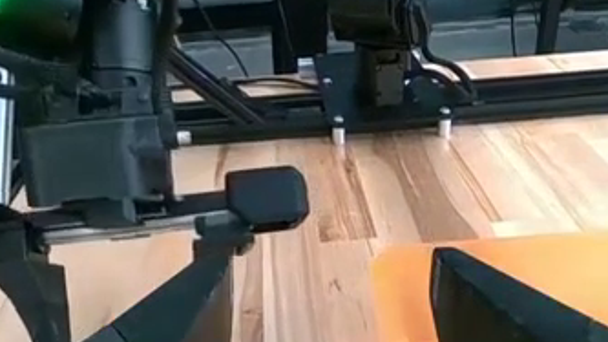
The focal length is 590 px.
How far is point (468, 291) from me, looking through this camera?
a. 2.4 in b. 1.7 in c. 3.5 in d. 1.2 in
c
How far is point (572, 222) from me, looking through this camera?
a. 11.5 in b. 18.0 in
b
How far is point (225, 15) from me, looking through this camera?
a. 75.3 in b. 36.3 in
b
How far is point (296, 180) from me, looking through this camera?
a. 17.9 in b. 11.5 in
b
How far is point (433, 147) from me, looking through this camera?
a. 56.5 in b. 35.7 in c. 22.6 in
c
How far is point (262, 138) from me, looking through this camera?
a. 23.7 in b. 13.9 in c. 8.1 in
a
